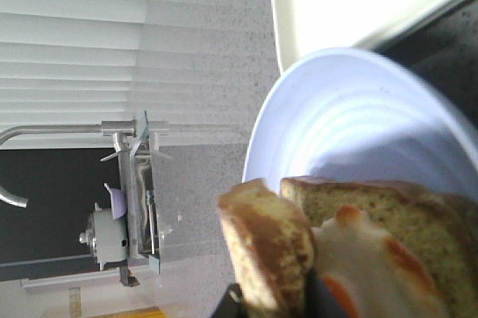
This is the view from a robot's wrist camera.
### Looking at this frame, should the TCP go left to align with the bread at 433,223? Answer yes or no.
No.

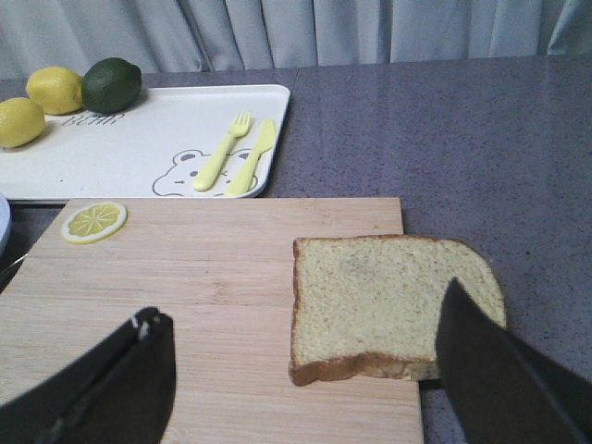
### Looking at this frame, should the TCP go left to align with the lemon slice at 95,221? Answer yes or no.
Yes.

